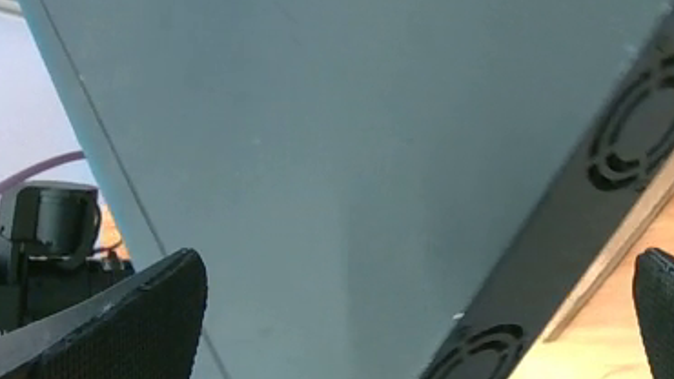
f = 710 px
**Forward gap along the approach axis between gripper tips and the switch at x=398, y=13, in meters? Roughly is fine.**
0.07m

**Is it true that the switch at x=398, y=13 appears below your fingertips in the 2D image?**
no

